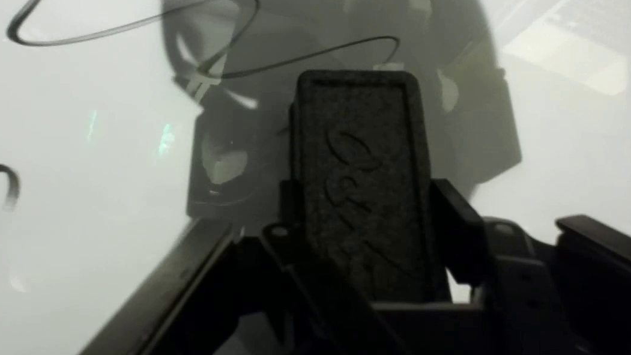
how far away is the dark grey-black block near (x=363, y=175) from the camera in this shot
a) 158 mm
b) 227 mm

a)

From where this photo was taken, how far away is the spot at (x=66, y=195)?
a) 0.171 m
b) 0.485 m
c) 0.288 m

a)

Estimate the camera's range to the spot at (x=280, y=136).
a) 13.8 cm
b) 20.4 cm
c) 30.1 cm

b)

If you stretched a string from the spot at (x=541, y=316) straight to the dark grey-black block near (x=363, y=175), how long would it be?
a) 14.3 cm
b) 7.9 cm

b)

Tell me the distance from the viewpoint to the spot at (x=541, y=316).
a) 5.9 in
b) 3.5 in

b)

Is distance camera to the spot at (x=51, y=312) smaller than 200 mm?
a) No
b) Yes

b)

